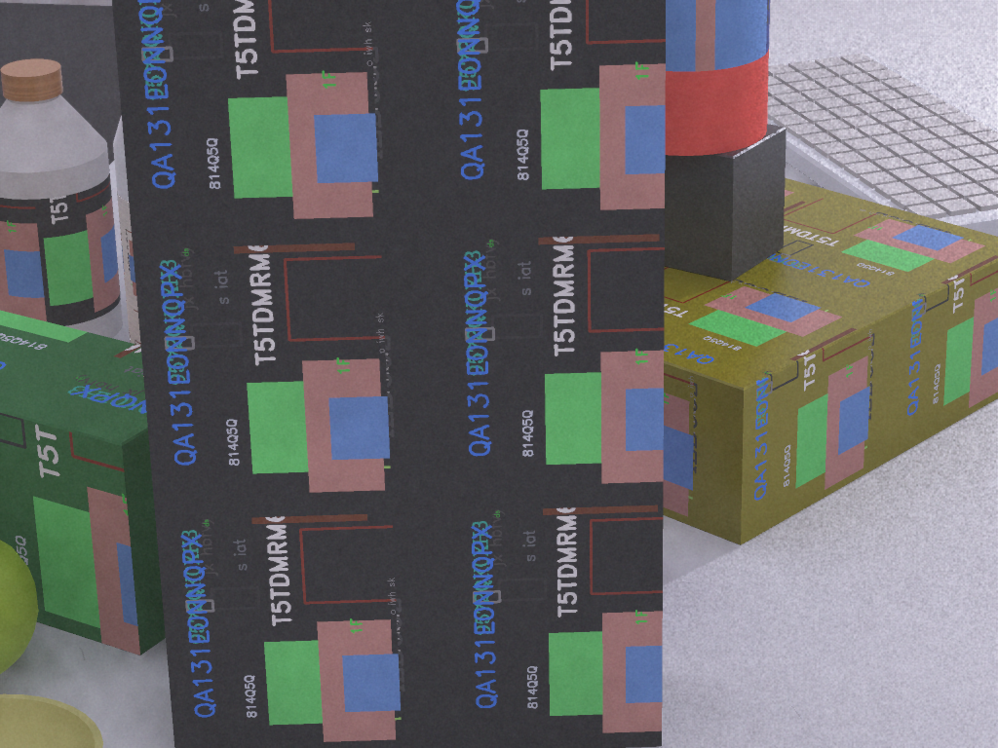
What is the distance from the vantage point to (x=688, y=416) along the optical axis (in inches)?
44.74

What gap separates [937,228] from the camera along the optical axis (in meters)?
1.27

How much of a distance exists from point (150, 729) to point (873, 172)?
669 mm

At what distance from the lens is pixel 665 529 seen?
115.6 centimetres

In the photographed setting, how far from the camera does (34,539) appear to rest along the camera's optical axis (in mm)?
1072

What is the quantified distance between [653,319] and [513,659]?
5.74 inches

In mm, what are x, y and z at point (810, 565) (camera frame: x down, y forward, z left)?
(82, 1123, -134)

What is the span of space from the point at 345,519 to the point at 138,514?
0.13 metres

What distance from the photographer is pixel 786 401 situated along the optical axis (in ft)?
3.72

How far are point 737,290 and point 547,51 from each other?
34.8 centimetres

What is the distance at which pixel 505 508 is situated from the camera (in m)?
0.95

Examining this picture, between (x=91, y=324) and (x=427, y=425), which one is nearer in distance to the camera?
(x=427, y=425)

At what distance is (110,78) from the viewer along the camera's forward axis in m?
3.99

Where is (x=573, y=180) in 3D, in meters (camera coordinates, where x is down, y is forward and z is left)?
(-0.066, 0.899, -0.026)

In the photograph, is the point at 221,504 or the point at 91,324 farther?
the point at 91,324

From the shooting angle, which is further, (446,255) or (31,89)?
(31,89)

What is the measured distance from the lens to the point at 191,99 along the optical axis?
0.88 m
